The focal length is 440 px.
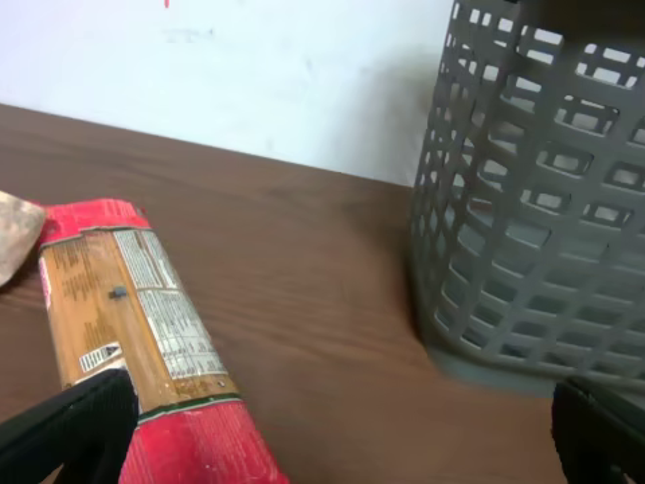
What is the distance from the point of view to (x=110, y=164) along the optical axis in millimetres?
512

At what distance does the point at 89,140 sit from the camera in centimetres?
55.1

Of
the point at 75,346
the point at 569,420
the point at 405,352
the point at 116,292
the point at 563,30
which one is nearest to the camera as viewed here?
the point at 569,420

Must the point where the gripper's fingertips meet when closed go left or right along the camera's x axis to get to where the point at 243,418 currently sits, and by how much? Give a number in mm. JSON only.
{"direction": "left", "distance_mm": 47}

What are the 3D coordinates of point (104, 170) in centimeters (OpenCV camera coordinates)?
(-24.3, -8.0, 49.7)

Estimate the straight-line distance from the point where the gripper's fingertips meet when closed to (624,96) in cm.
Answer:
18.0

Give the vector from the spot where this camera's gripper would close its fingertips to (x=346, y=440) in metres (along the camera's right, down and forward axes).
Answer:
(0.011, 0.091, 0.178)

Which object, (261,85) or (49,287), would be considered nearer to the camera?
(49,287)

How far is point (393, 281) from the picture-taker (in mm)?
426

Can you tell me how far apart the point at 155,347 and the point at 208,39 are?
1.390 feet

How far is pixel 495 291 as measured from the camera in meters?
0.270

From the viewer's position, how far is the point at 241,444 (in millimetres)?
226

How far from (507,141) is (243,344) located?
0.224 m

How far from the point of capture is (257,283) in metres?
0.384

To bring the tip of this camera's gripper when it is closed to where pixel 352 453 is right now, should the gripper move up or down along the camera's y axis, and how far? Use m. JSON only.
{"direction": "down", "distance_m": 0.096}

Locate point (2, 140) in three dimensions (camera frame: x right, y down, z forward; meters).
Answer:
(-0.363, -0.115, 0.509)

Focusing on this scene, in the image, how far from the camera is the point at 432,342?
1.103ft

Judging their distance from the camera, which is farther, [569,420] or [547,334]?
[547,334]

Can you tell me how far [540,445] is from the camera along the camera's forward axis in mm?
296

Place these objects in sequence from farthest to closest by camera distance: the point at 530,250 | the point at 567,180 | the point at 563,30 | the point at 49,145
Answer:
the point at 49,145 > the point at 530,250 > the point at 567,180 > the point at 563,30

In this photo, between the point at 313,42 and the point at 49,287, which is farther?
the point at 313,42

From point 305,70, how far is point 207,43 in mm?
125

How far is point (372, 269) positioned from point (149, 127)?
381 millimetres

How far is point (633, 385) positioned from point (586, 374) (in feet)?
0.121

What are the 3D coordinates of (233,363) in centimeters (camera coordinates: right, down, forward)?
(-6.2, 8.5, 30.7)

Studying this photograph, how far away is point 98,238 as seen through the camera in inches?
13.40

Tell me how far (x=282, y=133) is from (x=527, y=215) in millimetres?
429
